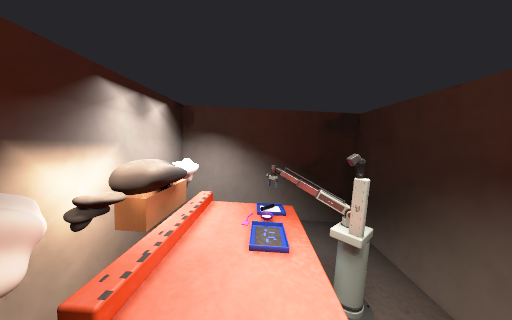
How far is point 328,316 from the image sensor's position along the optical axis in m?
0.95

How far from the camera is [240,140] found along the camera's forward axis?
387.4cm

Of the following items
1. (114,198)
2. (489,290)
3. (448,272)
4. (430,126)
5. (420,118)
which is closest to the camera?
(114,198)

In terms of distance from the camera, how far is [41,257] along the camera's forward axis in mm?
1442

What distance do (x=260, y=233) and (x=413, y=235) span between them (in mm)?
2075

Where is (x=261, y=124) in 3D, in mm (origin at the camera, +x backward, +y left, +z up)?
(-3828, -116, 749)

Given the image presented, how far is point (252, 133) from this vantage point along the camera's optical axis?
12.638ft

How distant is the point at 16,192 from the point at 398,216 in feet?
13.05

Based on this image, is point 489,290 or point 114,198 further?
point 489,290

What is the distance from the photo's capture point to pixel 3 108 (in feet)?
3.89

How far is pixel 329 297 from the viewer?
1.07 m

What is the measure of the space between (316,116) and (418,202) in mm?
2220

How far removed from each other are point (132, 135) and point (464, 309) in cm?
404.6

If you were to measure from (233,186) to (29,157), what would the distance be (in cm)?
295.0

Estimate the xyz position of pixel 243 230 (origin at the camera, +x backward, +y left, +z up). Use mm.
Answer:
(-1817, 125, -706)

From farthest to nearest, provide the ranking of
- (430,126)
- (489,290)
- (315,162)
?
1. (315,162)
2. (430,126)
3. (489,290)

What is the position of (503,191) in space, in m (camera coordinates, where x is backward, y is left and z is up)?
(-1.491, -2.033, -0.259)

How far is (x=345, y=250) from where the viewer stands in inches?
67.52

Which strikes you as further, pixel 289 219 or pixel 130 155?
pixel 130 155

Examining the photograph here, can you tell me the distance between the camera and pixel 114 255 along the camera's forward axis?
2.19 metres

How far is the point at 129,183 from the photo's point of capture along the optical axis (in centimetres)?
162.3

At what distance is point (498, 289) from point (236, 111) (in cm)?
394.0

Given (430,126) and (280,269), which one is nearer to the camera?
(280,269)
